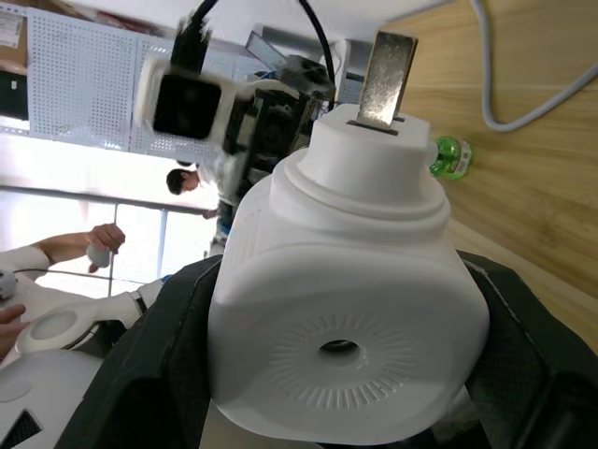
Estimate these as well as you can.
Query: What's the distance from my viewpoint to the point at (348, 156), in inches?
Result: about 2.5 inches
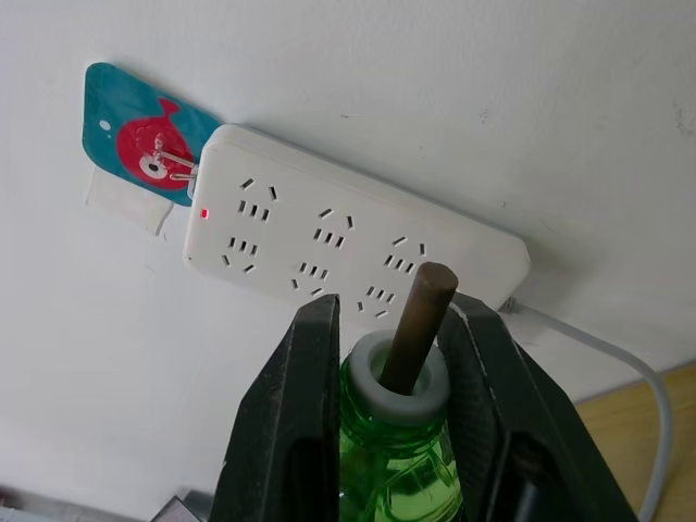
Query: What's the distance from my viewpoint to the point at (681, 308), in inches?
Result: about 11.5 inches
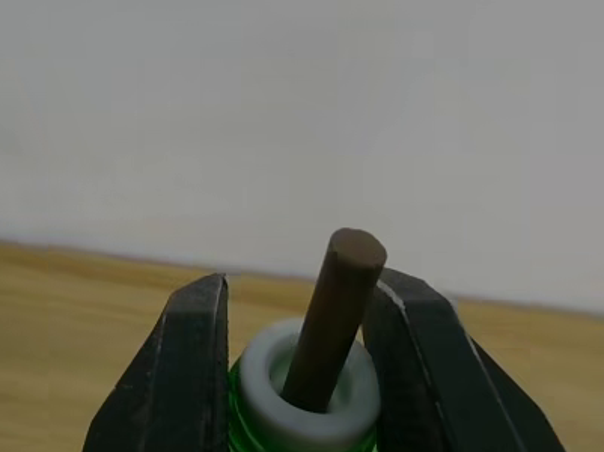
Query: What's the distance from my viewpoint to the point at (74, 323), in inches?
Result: about 8.1 inches
